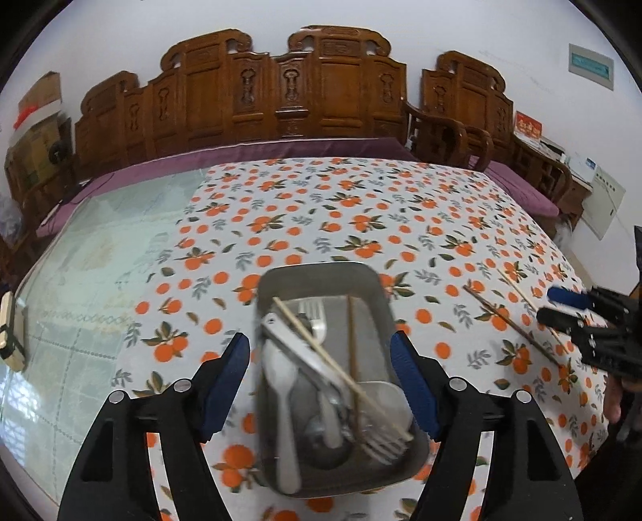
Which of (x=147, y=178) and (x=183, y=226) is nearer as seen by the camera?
(x=183, y=226)

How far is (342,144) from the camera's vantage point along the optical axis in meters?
1.023

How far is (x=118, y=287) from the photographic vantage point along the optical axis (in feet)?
0.965

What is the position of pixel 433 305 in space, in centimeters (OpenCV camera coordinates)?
(14.1, 4.1, 28.6)

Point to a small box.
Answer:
[8,333]

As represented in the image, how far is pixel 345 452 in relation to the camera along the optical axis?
171mm

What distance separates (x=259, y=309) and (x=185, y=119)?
131.0cm

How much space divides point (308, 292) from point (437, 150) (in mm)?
872

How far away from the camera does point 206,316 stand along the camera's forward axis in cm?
26.7

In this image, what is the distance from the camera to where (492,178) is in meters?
0.840

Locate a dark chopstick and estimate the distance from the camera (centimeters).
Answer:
[352,341], 25.0 centimeters

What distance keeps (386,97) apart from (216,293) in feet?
4.173

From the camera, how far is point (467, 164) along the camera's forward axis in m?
0.802

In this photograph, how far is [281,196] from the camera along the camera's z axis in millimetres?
457

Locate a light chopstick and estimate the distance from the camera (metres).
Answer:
(521, 293), 0.296 metres

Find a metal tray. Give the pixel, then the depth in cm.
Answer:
[317,277], 26.4 cm

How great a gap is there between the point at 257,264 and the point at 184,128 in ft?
3.938

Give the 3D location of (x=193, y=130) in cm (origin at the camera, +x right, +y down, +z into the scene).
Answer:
(-67.0, -75.2, 101.5)

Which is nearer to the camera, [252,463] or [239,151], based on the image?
[252,463]

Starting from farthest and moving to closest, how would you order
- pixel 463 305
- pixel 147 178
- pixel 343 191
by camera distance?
pixel 147 178
pixel 343 191
pixel 463 305

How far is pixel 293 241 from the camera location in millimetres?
363
